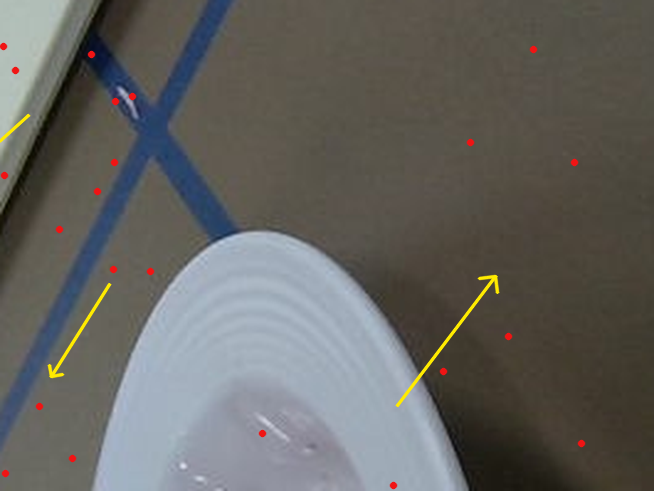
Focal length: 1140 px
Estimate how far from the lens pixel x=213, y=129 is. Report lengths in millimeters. Approximately 324 millimeters.
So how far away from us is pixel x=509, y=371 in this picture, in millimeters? Approximately 241 millimeters.
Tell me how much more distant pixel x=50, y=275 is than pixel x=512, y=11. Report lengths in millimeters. Approximately 134 millimeters.
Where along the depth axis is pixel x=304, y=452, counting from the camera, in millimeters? Approximately 236 millimeters.
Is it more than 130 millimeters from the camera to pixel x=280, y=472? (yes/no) Yes.
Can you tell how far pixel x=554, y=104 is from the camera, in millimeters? Approximately 238 millimeters.
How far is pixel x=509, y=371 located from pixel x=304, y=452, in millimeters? Approximately 46 millimeters.
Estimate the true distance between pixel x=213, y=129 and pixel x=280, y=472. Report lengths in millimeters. Approximately 116 millimeters.
